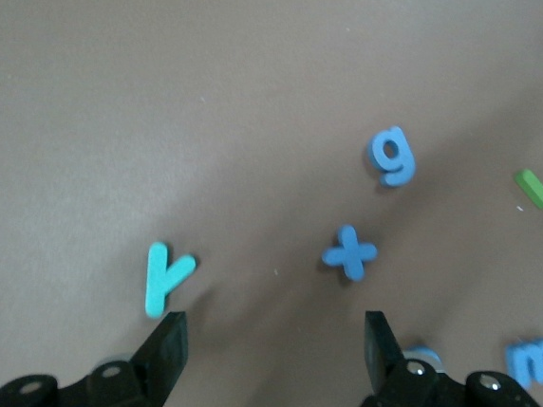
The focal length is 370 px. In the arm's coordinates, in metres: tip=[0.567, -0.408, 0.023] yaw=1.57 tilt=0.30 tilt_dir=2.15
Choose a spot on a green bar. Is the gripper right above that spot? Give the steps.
Green bar: at (527, 180)
Where the gripper would land: (264, 306)
Offset right in the picture ≈ 0.177 m
Offset up in the picture ≈ 0.068 m
Picture right, in the arm's axes = (cos(yaw), sin(yaw)) = (cos(1.57), sin(1.57)) = (0.001, 1.000)
Picture up, in the arm's axes = (-sin(yaw), cos(yaw)) = (-1.000, 0.001)
Move = offset right · picture right + offset up · picture up = 0.177 · (0.001, 1.000) + 0.068 · (-1.000, 0.001) = (-0.068, 0.177) m
Target = tip + move = (0.567, -0.408) + (-0.068, 0.177) = (0.499, -0.231) m
Length of the move = √((-0.068)² + 0.177²) = 0.190 m
Lined up (within 0.02 m)? 0.190 ≥ 0.02, so no
